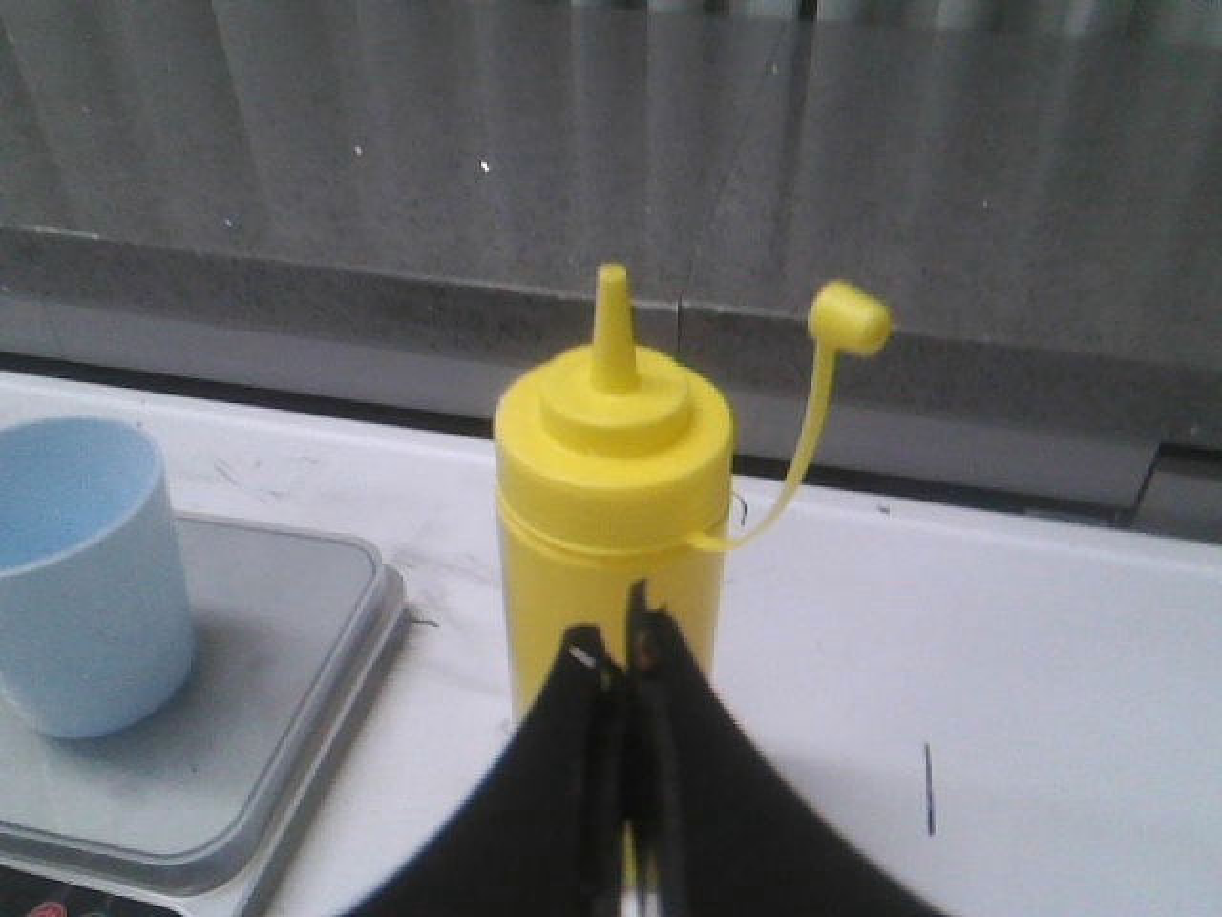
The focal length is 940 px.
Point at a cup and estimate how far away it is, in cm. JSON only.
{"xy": [96, 612], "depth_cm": 26.5}
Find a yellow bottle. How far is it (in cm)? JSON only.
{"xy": [613, 434], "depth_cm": 21.3}
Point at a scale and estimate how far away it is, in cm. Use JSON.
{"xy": [176, 812], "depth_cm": 28.4}
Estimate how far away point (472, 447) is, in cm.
50.4
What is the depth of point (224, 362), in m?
0.530
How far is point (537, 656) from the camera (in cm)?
23.3
